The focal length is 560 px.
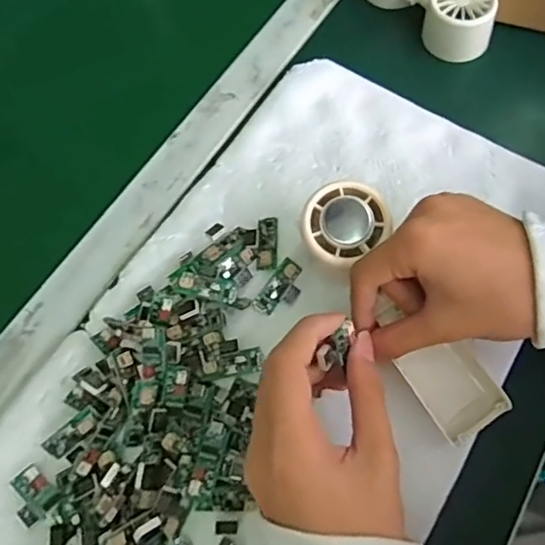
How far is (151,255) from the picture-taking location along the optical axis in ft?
1.336

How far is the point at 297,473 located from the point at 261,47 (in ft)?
1.125

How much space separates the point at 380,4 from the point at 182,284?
0.299 meters

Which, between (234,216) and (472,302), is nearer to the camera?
(472,302)

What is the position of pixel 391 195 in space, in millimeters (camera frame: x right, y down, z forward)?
(87, -57, 397)

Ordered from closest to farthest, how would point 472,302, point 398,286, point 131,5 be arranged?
1. point 472,302
2. point 398,286
3. point 131,5

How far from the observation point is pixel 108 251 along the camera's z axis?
1.399 feet

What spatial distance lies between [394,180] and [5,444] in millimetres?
300

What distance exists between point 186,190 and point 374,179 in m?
0.143

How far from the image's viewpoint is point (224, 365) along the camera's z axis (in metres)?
0.371

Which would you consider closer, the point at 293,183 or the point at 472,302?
the point at 472,302

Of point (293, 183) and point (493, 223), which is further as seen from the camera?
point (293, 183)

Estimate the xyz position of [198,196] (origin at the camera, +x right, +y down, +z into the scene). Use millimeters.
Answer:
(-54, -59, 420)

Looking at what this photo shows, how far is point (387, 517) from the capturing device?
0.936ft

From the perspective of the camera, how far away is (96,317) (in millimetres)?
394

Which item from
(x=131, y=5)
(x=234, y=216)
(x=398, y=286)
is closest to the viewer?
(x=398, y=286)

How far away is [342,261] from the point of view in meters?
0.332

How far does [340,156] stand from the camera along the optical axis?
1.357 ft

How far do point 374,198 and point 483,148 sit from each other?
120 mm

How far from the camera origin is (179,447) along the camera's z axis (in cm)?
35.5

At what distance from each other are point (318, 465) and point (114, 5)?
2.666 ft

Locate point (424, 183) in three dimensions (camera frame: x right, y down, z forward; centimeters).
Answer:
(11.1, -6.5, 39.5)

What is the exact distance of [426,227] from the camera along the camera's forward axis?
0.945 ft
